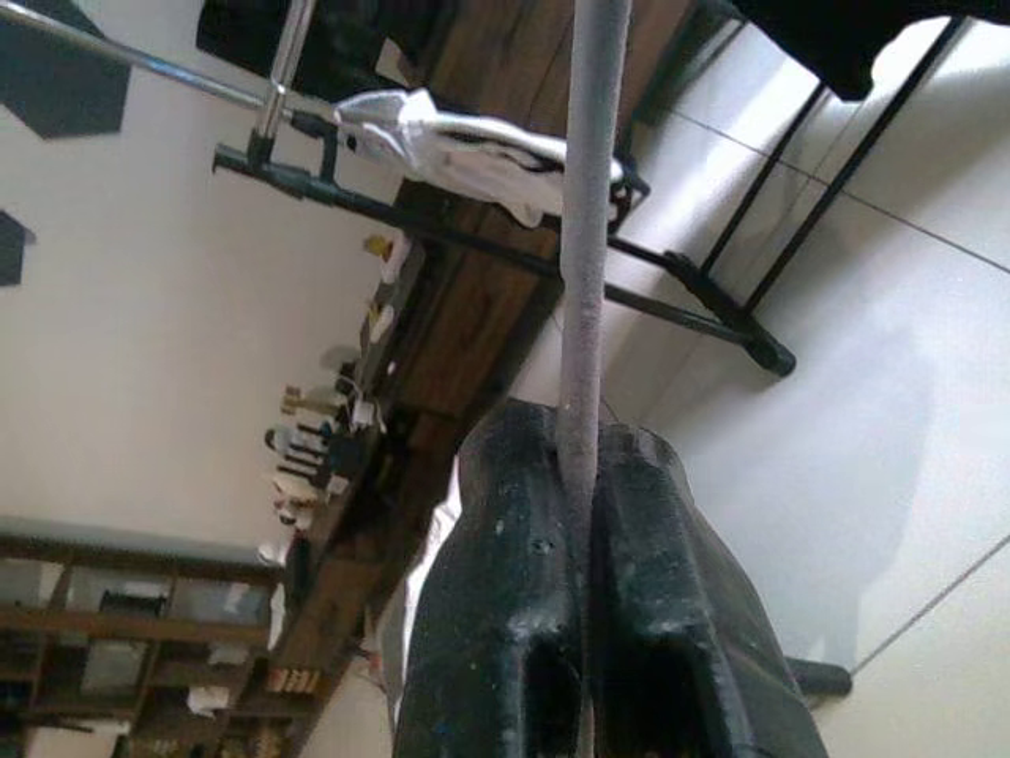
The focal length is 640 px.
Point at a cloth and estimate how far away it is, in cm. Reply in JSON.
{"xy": [475, 157], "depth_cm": 69.1}
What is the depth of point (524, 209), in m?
0.77
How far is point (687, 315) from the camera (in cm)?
91.5
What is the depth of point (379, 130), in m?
0.70
